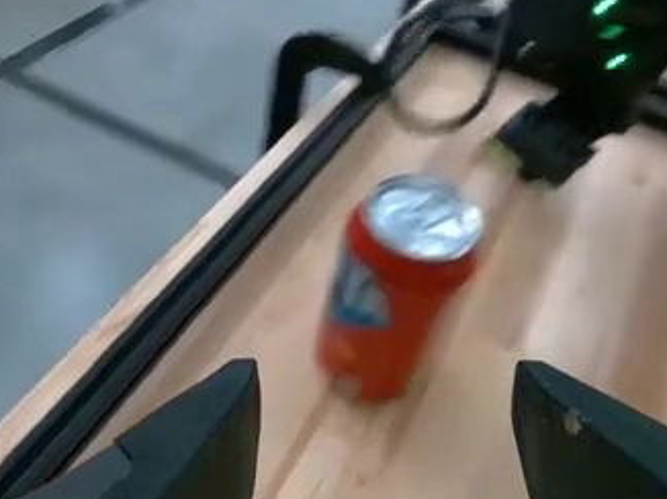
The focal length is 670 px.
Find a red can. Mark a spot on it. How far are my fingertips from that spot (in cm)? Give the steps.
Where the fingertips would meet: pixel (394, 395), depth ≈ 11.0 cm
Red can: pixel (404, 270), depth ≈ 30.5 cm
Forward = object depth - fingertip depth = 30.5 - 11.0 = 19.5 cm
Right of the fingertips ≈ 2.2 cm
Down from the fingertips ≈ -2.3 cm
Straight-line distance = √(forward² + right² + down²) = √(19.5² + 2.2² + (-2.3)²) = 19.8 cm
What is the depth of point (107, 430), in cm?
34.3
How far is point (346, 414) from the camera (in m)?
0.37
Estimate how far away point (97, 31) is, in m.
2.17
